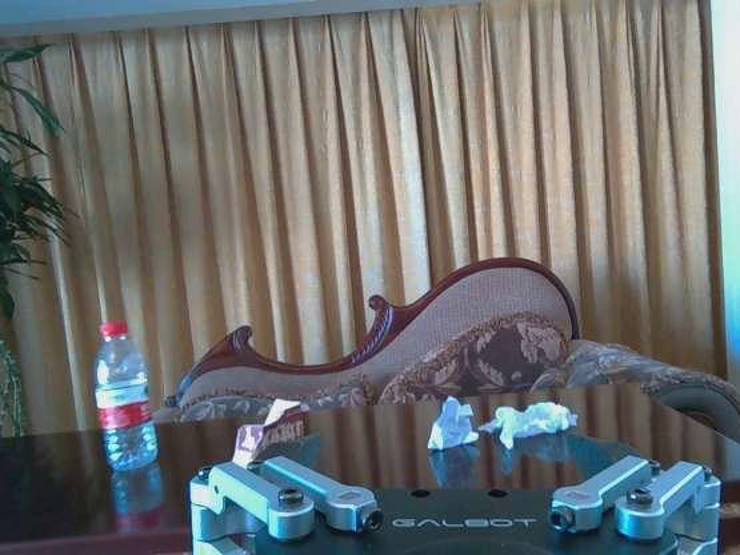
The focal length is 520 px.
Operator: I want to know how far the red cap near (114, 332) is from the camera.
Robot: 71.0 centimeters
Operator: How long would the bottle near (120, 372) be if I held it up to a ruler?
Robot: 20.4 centimeters
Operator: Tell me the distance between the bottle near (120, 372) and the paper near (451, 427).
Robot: 45.9 centimeters
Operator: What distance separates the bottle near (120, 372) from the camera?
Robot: 71.1 centimeters
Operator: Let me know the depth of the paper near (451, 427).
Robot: 68.8 centimeters
